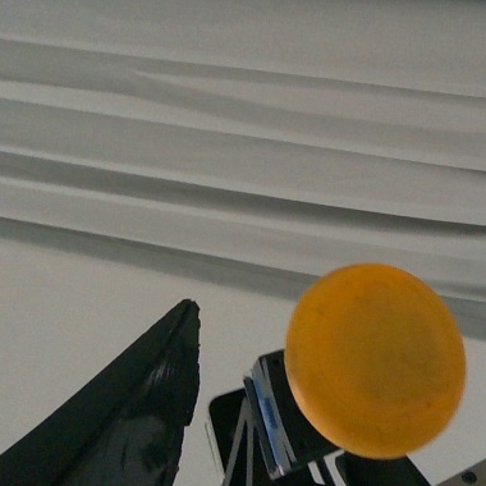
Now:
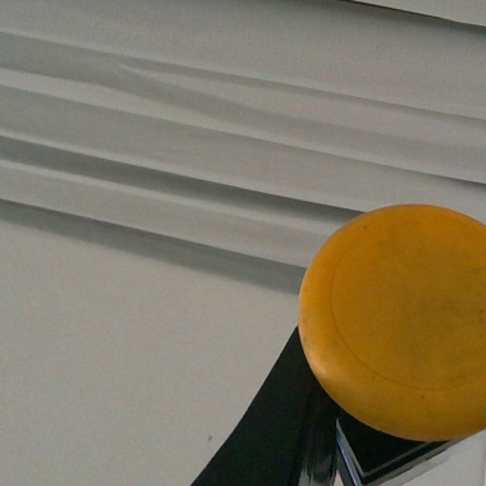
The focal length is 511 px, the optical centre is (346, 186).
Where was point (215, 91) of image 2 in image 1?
[231, 91]
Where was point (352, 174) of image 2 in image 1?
[380, 174]
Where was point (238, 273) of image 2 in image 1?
[268, 287]
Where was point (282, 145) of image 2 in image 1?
[304, 146]
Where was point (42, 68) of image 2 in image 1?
[55, 79]
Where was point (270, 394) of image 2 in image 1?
on the gripper
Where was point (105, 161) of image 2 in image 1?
[126, 176]
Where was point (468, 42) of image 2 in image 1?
out of view
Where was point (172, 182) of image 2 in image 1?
[194, 194]
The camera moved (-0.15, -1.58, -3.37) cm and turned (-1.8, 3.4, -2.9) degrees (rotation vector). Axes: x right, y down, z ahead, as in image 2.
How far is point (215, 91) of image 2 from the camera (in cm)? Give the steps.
In image 1: (231, 91)
Lens distortion: small
With the camera's turn undone = (231, 91) rotated by (1.8, -3.4, 2.9) degrees = (203, 66)
Disparity in y = 66 - 91 = -25 px
Pixels from centre = 66 - 186 = -120 px
Depth = (focal length * move down - pixels from centre * move ahead) / disparity = (511 * (-1.58) - (-120) * (-3.37)) / (-25) = (-807.38 - 404.4) / (-25) = -1211.78 / (-25) = 48.5 cm
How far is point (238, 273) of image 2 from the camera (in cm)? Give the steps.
In image 1: (268, 287)
Lens distortion: small
With the camera's turn undone = (268, 287) rotated by (1.8, -3.4, 2.9) degrees = (233, 267)
Disparity in y = 267 - 273 = -6 px, too small to triangulate
Depth ≈ 85.9 cm
